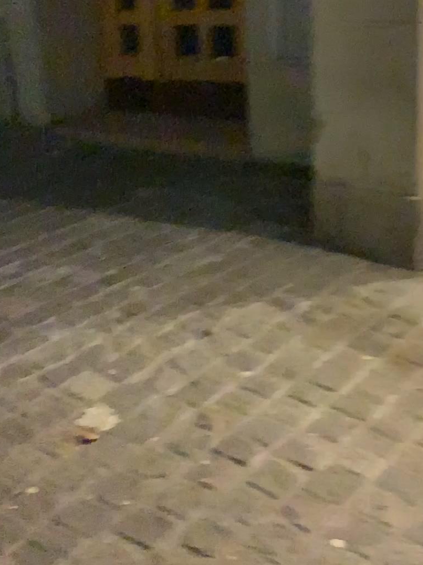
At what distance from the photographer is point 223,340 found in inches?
94.0

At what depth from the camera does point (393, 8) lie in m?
2.51

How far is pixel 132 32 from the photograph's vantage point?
4453mm

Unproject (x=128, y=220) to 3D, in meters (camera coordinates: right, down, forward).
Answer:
(-0.31, -0.23, 3.26)

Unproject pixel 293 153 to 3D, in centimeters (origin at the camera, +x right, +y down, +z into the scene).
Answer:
(34, -53, 356)

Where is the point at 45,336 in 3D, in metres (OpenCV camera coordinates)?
(-0.46, 0.15, 2.44)

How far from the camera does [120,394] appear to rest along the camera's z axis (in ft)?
7.09

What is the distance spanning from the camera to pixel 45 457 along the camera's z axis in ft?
6.37

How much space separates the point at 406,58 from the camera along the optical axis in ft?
8.35

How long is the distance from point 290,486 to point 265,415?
264 mm

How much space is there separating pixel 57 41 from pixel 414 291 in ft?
8.97

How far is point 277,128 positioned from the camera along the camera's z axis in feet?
11.6

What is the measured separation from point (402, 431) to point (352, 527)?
34cm

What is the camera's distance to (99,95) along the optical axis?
4.74 m

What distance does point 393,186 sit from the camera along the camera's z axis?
2.71 meters
